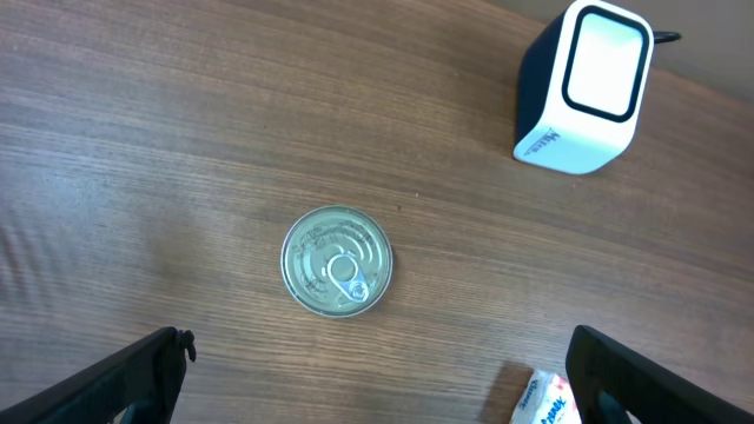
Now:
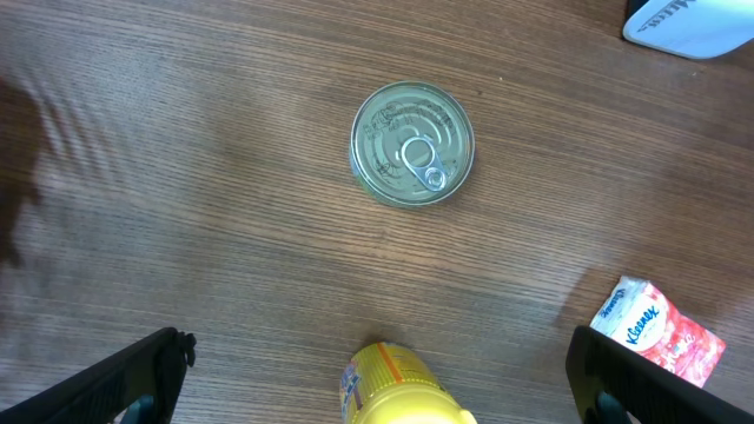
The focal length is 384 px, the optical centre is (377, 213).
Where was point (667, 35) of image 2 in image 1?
[547, 159]
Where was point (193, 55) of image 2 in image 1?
[136, 182]
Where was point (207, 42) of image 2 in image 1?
[151, 170]
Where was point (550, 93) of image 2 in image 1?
[460, 205]
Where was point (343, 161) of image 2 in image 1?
[276, 275]
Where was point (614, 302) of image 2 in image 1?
[529, 393]
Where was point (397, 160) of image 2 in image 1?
[324, 276]
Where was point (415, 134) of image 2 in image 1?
[339, 252]
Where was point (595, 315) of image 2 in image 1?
[515, 406]
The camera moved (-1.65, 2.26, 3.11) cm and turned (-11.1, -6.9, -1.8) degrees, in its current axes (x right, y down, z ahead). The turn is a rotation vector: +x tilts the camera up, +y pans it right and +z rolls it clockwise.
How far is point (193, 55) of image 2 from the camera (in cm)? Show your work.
Match in image 1: (136, 182)
Lens distortion: small
Corrected for the turn = (136, 182) rotated by (11.1, 6.9, 1.8) degrees = (191, 103)
Disparity in y = 103 - 55 = 48 px
Pixels from centre = 103 - 213 = -110 px
Depth = (focal length * move down - pixels from centre * move ahead) / disparity = (384 * 2.26 - (-110) * 3.11) / 48 = (867.84 - (-342.1)) / 48 = 1209.94 / 48 = 25.2 cm
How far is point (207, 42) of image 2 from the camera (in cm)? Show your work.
Match in image 1: (151, 170)
Lens distortion: small
Corrected for the turn = (151, 170) rotated by (11.1, 6.9, 1.8) degrees = (204, 91)
Disparity in y = 91 - 42 = 49 px
Pixels from centre = 91 - 213 = -122 px
Depth = (focal length * move down - pixels from centre * move ahead) / disparity = (384 * 2.26 - (-122) * 3.11) / 49 = (867.84 - (-379.42)) / 49 = 1247.26 / 49 = 25.5 cm
